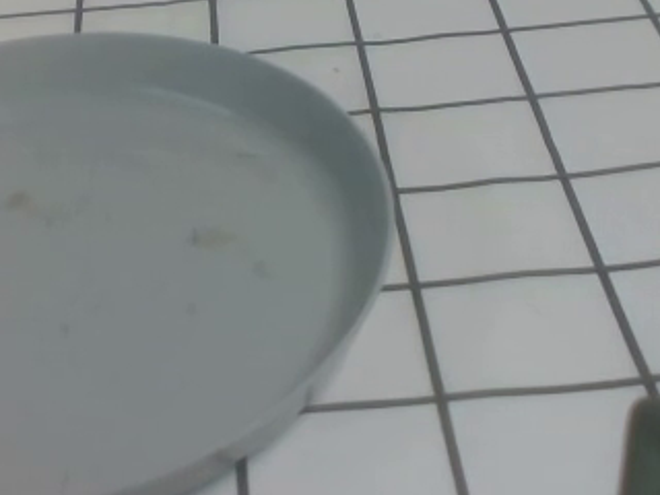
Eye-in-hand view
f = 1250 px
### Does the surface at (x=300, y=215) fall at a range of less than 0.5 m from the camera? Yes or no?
Yes

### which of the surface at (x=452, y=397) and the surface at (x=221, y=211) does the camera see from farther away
Farther: the surface at (x=221, y=211)

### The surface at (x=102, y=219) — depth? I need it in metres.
About 0.349 m from the camera.

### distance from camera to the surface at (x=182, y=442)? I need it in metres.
0.287 m.

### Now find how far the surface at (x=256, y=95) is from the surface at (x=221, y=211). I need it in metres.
That's roughly 0.046 m.

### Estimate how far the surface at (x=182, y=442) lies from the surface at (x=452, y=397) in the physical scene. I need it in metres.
That's roughly 0.064 m.

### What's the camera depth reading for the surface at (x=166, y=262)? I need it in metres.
0.334 m, roughly.

